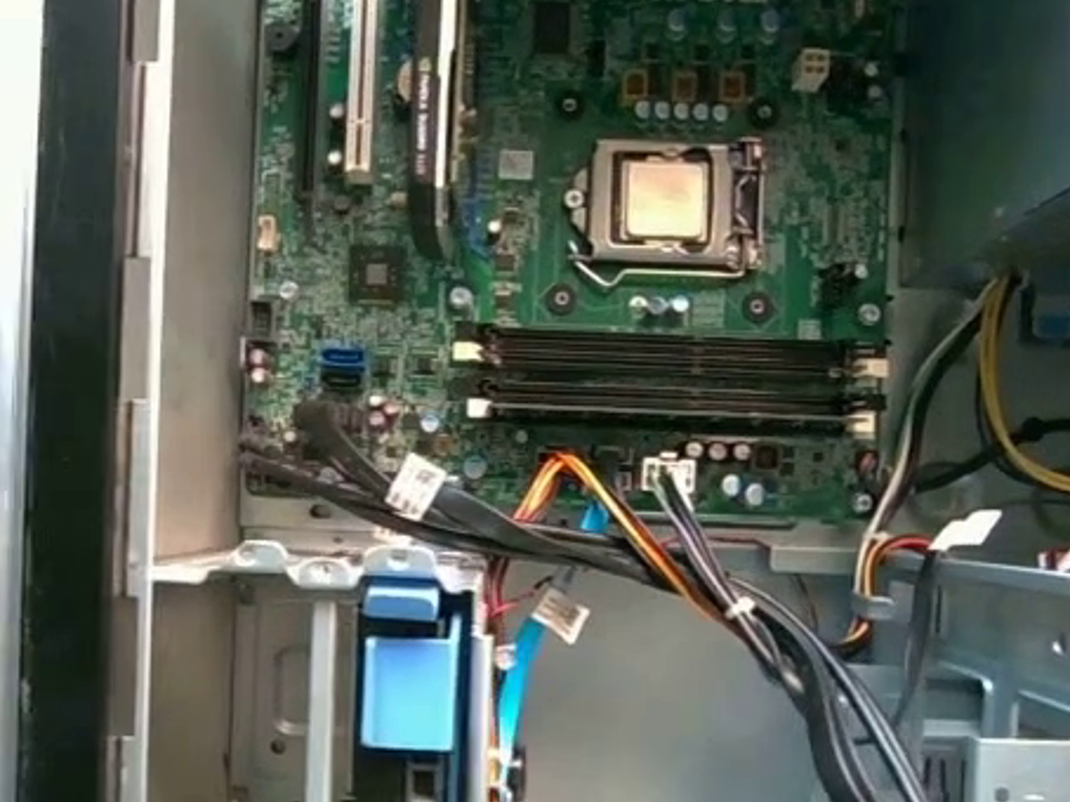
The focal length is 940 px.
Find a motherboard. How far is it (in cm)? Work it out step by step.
Location: (571, 185)
Opposite edges: (259, 217), (890, 235)
Size in the image = √((890 − 259)² + (235 − 217)²) = 631 px
Physical size ≈ 24.1 cm
Depth = focal length × physical size / size in the image = 940 × 24.1 / 631 = 35.9 cm
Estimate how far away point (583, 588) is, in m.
0.376
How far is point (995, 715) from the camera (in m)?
0.266
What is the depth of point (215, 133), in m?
0.319
